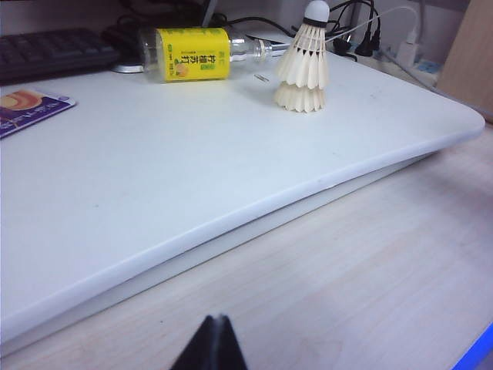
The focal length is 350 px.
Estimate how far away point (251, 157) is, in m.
0.323
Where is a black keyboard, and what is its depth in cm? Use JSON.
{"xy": [36, 54], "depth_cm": 40.8}
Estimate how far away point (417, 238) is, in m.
0.341
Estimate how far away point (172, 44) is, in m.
0.417
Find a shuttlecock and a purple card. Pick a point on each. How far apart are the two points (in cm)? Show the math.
Shuttlecock: at (302, 69), depth: about 38.6 cm
Purple card: at (23, 107), depth: about 34.7 cm
Offset across the image: about 28.6 cm
Depth offset = 38.6 - 34.7 = 3.9 cm
Straight-line distance = sqrt(offset across the image^2 + depth offset^2) = sqrt(28.6^2 + 3.9^2) = 28.9 cm
